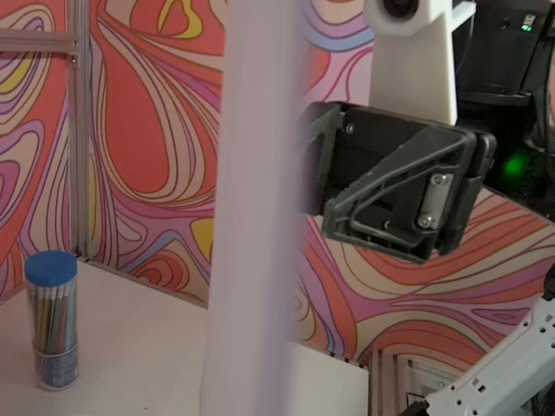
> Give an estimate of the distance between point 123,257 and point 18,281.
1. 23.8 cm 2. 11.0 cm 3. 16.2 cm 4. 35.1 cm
1
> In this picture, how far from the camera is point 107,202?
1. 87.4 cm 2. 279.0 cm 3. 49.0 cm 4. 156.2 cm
1
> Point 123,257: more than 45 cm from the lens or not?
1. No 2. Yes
2
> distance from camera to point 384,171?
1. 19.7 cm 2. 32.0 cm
1
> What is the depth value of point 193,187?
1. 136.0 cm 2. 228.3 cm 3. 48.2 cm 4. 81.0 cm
4
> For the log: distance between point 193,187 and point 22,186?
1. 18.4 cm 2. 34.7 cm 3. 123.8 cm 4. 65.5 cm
2
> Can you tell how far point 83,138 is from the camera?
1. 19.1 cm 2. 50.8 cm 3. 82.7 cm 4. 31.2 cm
3
